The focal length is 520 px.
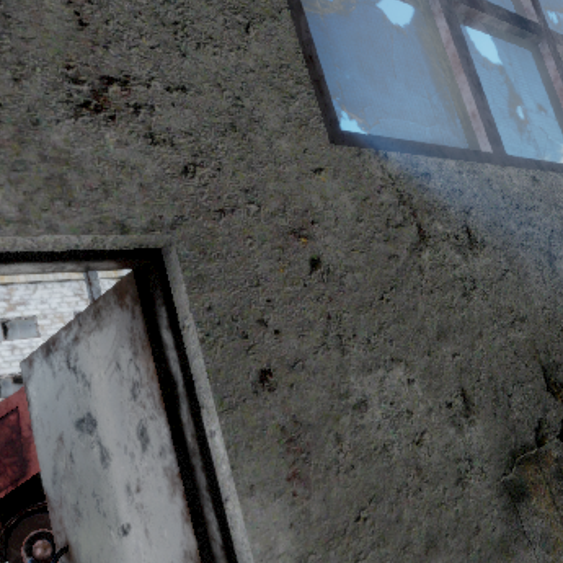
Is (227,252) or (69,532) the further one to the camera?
(69,532)

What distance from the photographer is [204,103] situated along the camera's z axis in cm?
194

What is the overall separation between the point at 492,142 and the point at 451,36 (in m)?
0.70

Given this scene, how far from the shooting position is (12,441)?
922cm

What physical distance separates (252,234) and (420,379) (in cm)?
87

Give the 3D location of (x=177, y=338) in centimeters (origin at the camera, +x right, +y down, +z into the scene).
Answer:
(-33, 19, 164)

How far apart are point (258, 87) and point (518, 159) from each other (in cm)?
185

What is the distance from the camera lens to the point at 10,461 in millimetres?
9120

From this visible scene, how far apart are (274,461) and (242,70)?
1458 mm

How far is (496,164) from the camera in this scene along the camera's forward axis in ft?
9.96

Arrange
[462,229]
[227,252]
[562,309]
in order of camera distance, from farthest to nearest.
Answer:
1. [562,309]
2. [462,229]
3. [227,252]

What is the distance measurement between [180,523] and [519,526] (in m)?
1.39

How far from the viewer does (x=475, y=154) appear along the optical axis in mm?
2944

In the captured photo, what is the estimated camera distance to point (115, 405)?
1.86 m

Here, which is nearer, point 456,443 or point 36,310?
point 456,443

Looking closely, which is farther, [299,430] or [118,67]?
[118,67]

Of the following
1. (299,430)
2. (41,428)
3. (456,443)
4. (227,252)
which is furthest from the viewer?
(41,428)

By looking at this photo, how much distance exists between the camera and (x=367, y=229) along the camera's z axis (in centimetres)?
217

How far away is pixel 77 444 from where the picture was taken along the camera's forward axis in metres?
2.09

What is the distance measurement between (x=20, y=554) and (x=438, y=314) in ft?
31.8

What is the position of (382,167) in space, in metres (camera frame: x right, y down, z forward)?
(0.45, -0.49, 2.37)

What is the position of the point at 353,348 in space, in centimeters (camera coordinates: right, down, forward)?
(26, 25, 189)

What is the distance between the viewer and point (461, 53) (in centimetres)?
326
